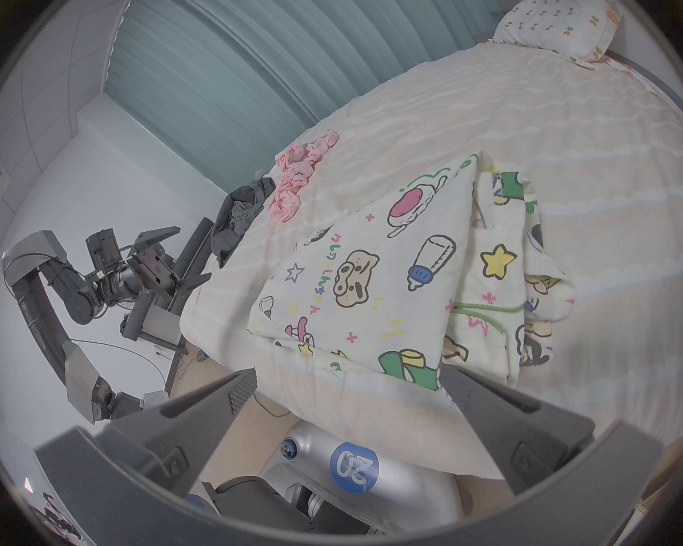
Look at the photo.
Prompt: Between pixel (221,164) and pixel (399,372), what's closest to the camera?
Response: pixel (399,372)

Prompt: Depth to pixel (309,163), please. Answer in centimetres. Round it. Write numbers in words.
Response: fifty-seven centimetres

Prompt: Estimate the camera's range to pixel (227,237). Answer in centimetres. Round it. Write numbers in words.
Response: sixty-five centimetres

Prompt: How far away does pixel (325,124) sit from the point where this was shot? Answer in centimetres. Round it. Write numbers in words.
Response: ninety-two centimetres

